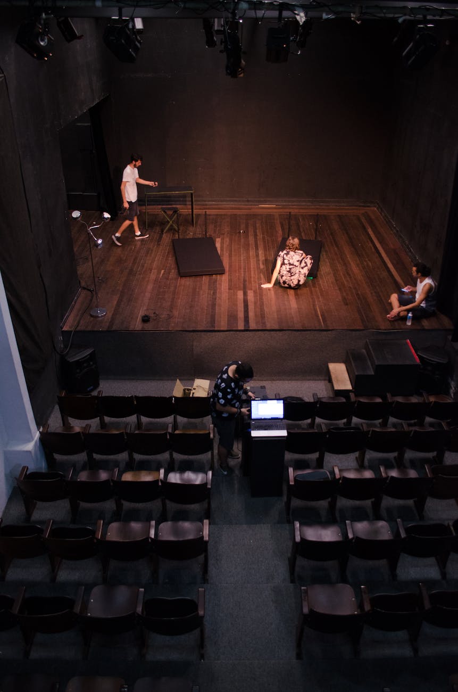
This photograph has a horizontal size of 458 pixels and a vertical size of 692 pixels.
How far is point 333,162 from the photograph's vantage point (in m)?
11.3

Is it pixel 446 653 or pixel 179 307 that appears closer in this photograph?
pixel 446 653

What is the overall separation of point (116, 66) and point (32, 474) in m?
8.50

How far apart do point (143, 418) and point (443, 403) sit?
3370 millimetres

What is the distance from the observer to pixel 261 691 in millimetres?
3771

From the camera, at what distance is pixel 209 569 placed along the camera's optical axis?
461 cm

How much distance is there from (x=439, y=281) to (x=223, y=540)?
4.80 metres

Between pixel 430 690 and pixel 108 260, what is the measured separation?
729cm

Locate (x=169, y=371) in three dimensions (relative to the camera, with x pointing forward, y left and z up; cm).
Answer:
(724, 79, -33)

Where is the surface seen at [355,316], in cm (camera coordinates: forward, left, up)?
(748, -173, 40)

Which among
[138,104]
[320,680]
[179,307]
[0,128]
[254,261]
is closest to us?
[320,680]

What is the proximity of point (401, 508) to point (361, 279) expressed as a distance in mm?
4246

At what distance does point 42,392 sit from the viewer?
6266 mm

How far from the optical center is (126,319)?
734cm

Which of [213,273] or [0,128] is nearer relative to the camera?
[0,128]

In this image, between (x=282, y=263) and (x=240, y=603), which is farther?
(x=282, y=263)

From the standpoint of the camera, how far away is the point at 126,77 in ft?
34.6

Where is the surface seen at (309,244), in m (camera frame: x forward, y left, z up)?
(9.37, -1.37, 1.74)

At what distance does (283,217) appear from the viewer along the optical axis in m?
11.1

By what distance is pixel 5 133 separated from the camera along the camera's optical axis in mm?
5375

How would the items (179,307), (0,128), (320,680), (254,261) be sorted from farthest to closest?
(254,261) > (179,307) > (0,128) > (320,680)

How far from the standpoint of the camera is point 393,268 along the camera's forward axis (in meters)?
8.89

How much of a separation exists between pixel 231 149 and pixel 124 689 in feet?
32.6
